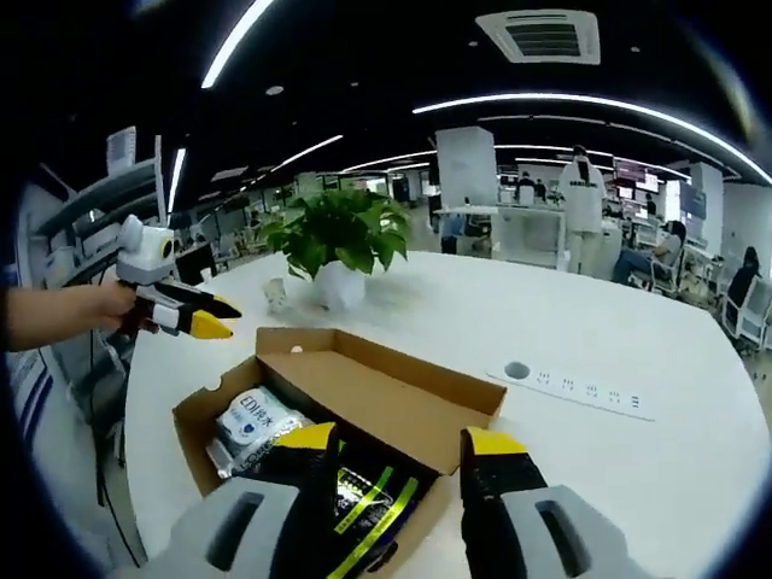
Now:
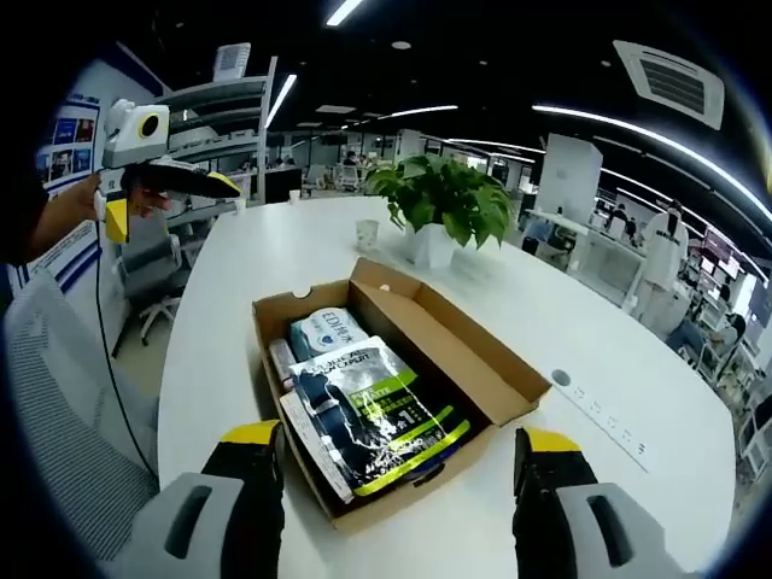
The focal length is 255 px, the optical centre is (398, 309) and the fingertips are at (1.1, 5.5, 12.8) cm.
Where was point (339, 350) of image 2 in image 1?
[261, 437]
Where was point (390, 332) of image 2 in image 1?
[305, 401]
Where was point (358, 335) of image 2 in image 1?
[277, 414]
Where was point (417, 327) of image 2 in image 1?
[336, 383]
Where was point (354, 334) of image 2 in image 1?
[272, 414]
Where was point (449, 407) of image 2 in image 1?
[388, 468]
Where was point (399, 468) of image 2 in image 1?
[349, 559]
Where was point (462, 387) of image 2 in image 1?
[392, 444]
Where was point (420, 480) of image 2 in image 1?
[375, 564]
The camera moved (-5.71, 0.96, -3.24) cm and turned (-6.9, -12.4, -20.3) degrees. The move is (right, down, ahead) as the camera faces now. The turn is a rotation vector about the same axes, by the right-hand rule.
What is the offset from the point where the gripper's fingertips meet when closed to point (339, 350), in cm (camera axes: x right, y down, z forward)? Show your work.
In image 1: (261, 437)
Lens distortion: too large to triangulate
Estimated depth ~ 28.4 cm
Right of the camera ~ -6.7 cm
Down from the camera ~ 4.7 cm
Offset = (right, down, depth) - fingertips = (-6.7, 4.7, 28.4) - (1.1, 5.5, 12.8) = (-7.8, -0.8, 15.6) cm
Between the fingers? no
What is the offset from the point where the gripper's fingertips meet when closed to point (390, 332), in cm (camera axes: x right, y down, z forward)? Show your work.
In image 1: (305, 401)
Lens distortion: too large to triangulate
Estimated depth ~ 30.9 cm
Right of the camera = (x - centre x) * depth / focal length = (390 - 398) * 30.9 / 255 = -1.0 cm
Down from the camera = (y - centre y) * depth / focal length = (332 - 309) * 30.9 / 255 = 2.8 cm
Offset = (right, down, depth) - fingertips = (-1.0, 2.8, 30.9) - (1.1, 5.5, 12.8) = (-2.1, -2.7, 18.1) cm
Between the fingers? no
